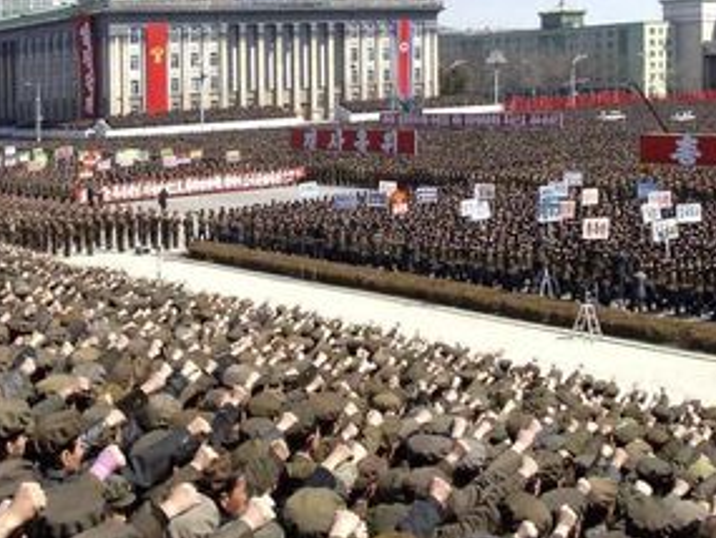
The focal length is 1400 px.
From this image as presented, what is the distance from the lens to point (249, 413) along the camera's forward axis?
28.2ft

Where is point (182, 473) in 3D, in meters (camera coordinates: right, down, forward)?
(-0.77, 0.89, 6.09)

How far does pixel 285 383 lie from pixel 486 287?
17851 millimetres

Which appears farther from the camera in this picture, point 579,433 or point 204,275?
point 204,275

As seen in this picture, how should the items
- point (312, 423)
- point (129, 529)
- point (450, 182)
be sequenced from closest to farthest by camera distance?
point (129, 529) < point (312, 423) < point (450, 182)

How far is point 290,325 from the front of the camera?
17.2m

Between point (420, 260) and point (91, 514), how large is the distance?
26294 mm

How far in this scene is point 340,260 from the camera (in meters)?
33.4

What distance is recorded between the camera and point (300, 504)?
18.6 ft

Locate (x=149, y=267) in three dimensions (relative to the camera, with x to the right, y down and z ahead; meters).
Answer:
(-5.03, -0.03, 33.42)

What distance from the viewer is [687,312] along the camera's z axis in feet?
86.7

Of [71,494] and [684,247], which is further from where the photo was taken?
[684,247]

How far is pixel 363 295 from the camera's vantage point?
29.6 metres

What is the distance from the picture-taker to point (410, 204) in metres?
40.6

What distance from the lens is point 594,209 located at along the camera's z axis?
3581cm

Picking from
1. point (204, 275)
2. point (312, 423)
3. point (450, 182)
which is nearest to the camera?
point (312, 423)

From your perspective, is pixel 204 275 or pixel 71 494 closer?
pixel 71 494

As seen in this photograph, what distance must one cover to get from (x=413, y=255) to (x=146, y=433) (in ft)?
80.7

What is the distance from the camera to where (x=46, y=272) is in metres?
21.3

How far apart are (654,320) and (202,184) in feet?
94.5

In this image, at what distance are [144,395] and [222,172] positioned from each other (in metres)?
44.7

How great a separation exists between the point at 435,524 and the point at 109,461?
156cm

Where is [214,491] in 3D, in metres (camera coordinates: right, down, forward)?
(-0.63, 0.98, 6.18)
